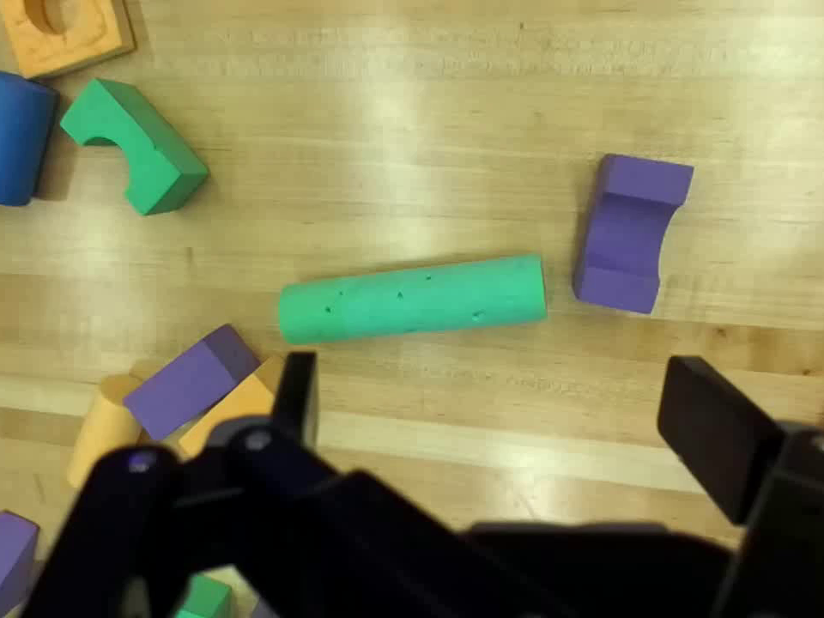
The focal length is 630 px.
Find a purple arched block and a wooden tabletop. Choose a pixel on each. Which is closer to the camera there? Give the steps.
Purple arched block: pixel (627, 237), depth ≈ 33.0 cm
Wooden tabletop: pixel (376, 197), depth ≈ 37.8 cm
Comparison: 33.0 < 37.8
Closer to the camera: purple arched block
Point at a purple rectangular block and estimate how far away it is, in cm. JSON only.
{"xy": [187, 386], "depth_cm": 39.7}
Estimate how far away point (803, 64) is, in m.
0.315
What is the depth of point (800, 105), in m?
0.320
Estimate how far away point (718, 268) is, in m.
0.346
